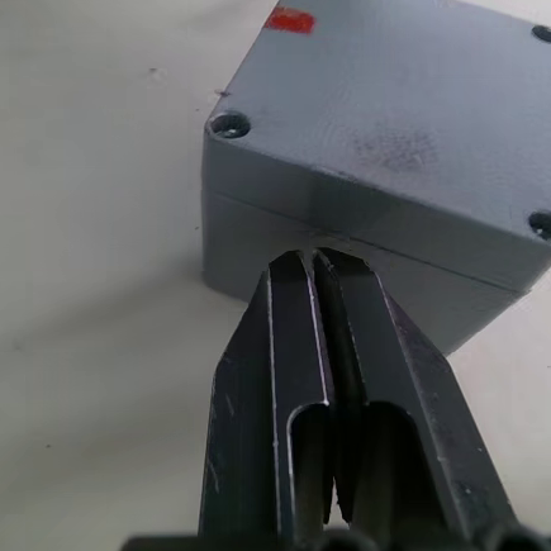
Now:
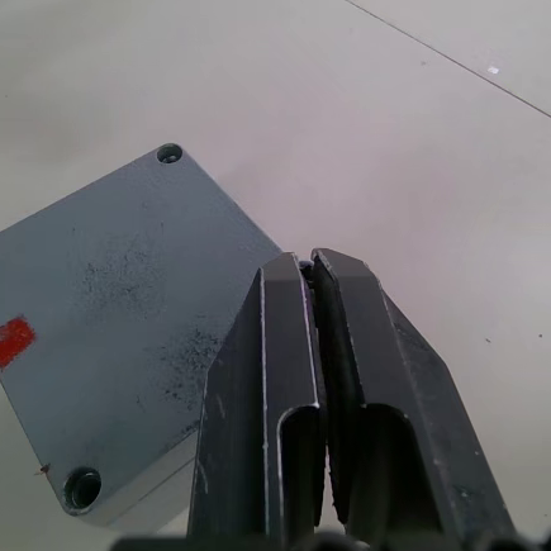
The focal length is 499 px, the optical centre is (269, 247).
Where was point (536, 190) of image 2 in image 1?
out of view
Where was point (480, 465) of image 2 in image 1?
on the gripper
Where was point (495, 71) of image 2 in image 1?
out of view
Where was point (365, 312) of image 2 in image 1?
on the gripper
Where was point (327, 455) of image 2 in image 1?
on the gripper
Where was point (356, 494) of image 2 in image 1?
on the gripper
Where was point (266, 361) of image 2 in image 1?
on the gripper
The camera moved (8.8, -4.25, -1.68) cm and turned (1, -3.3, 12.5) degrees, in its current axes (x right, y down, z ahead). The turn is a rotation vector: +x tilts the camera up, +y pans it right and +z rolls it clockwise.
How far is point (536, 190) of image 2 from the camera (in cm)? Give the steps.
Same point in image 1: out of view, so can't triangulate
Estimated depth ≈ 20.0 cm
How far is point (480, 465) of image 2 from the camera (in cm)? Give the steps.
Same point in image 1: it moves with the camera, so can't triangulate
Estimated depth ≈ 5.8 cm
